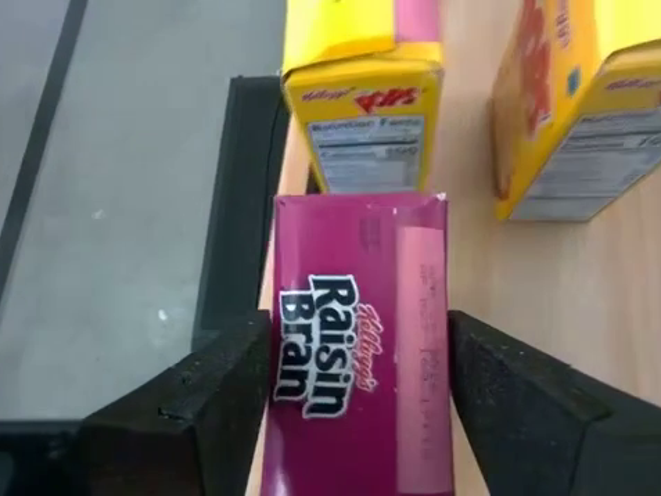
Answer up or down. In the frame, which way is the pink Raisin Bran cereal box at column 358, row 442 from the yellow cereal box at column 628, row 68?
down

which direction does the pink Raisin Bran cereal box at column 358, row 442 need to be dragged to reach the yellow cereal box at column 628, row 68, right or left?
right

